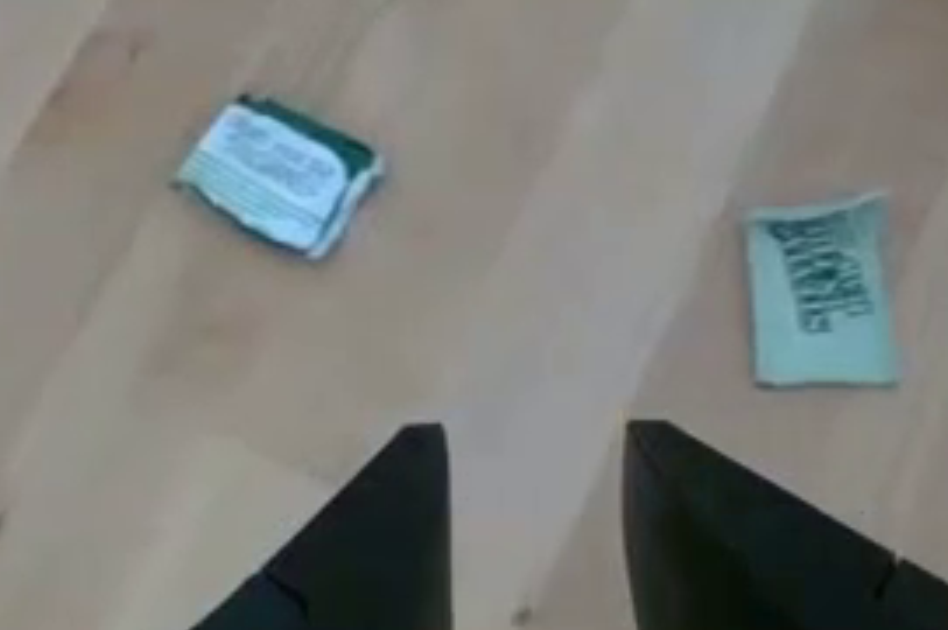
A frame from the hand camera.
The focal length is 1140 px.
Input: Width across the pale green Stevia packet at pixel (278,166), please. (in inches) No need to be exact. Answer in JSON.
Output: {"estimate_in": 2}
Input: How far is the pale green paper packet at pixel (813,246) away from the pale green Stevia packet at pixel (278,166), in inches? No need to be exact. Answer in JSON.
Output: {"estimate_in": 6}
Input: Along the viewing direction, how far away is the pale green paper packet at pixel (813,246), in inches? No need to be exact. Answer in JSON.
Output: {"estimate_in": 12}
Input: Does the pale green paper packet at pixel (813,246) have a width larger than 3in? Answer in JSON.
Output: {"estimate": false}
